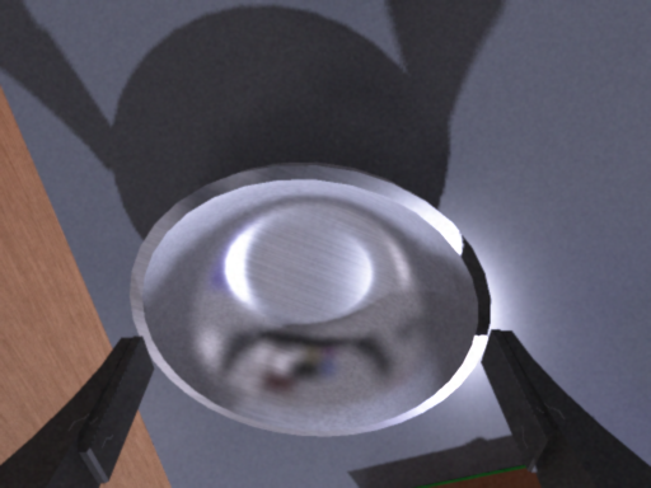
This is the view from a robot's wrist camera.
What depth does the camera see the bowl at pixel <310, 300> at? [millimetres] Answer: Roughly 127 mm.
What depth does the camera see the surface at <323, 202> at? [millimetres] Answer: Roughly 108 mm.
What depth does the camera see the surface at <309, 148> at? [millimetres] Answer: Roughly 105 mm.
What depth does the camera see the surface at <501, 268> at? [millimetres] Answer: Roughly 122 mm.
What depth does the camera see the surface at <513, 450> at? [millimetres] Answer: Roughly 172 mm.
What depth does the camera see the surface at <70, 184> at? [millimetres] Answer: Roughly 114 mm.
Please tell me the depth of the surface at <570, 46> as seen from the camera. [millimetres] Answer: About 90 mm.
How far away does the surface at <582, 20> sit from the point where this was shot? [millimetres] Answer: About 87 mm.
